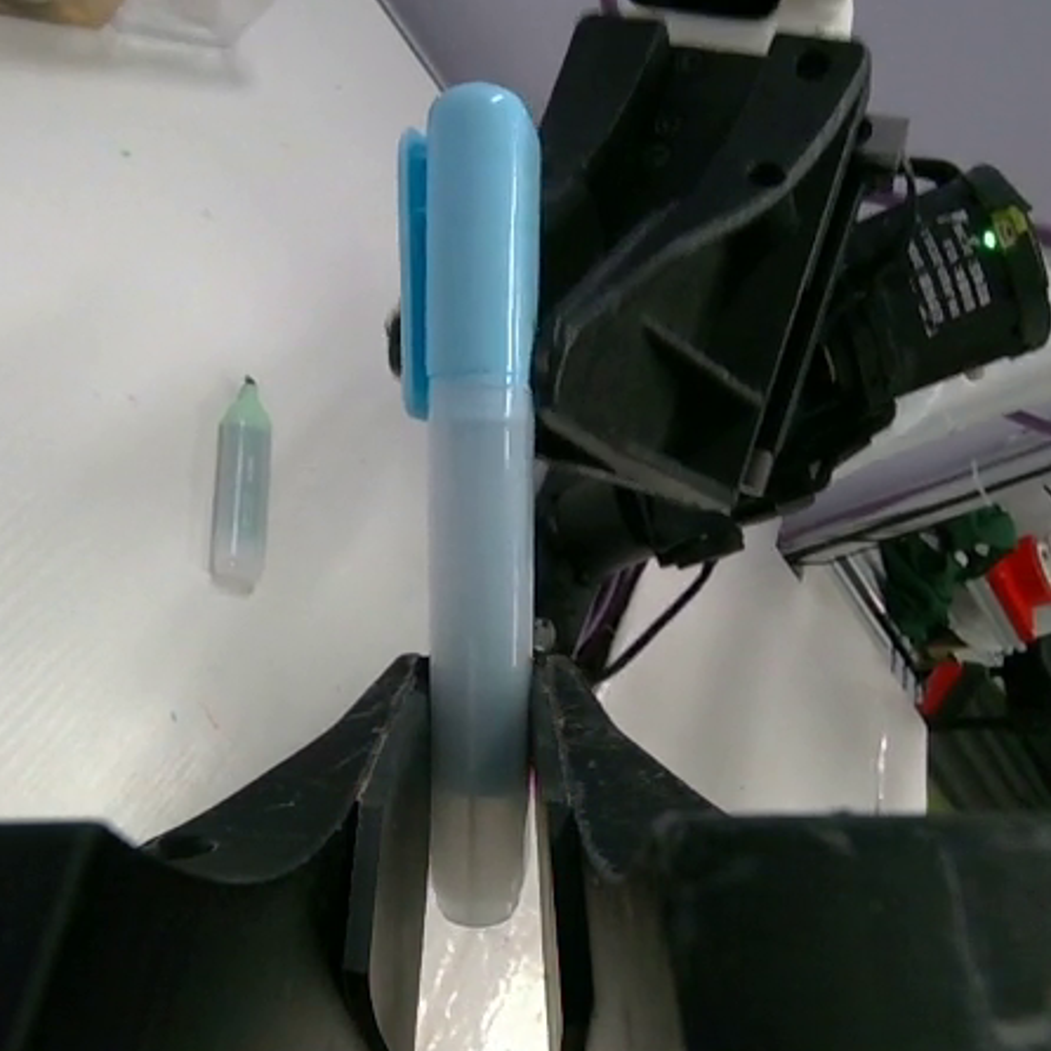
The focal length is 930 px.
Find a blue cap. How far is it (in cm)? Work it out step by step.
Pixel: (470, 175)
Edges: (468, 86), (468, 378)
Apparent size = 378 - 86 = 292 px
Actual size ≈ 3.9 cm
Depth = focal length × actual size / apparent size = 930 × 3.9 / 292 = 12.4 cm
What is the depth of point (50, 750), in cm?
32.9
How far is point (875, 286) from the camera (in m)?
0.27
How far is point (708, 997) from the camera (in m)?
0.03
